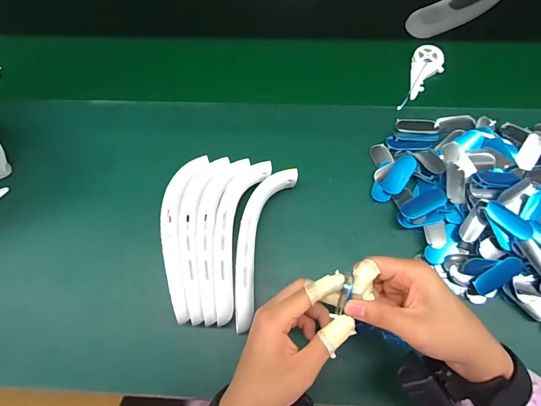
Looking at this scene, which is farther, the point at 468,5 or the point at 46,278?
the point at 468,5

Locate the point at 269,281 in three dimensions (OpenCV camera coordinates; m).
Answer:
(-0.001, 0.098, 0.433)

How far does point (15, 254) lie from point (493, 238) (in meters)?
0.596

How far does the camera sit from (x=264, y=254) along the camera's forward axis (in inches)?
17.28

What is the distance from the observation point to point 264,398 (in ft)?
0.888

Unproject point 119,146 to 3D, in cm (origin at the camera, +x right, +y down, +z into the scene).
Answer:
(-21.6, -8.1, 49.1)

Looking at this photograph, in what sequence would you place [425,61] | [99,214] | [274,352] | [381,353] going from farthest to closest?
[425,61] > [99,214] > [381,353] > [274,352]

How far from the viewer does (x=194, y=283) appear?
38.1 centimetres

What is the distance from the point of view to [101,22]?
114.8 cm

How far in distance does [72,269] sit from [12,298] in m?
0.078

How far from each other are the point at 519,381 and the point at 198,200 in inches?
13.71

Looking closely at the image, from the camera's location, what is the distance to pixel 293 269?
44.3 cm

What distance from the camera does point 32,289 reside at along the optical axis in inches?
16.87

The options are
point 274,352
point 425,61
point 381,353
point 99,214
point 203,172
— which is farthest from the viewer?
point 425,61

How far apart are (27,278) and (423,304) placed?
45.6 centimetres

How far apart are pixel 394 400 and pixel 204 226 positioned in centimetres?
27.7

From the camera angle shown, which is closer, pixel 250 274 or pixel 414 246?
pixel 250 274

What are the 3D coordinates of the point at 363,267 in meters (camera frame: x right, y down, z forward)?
(0.079, 0.055, 0.295)

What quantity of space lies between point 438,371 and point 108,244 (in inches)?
15.97

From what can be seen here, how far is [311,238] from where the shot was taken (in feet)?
1.484

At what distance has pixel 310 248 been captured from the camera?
0.450 meters

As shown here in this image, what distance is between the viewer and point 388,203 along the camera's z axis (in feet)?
1.486

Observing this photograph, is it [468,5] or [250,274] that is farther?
[468,5]
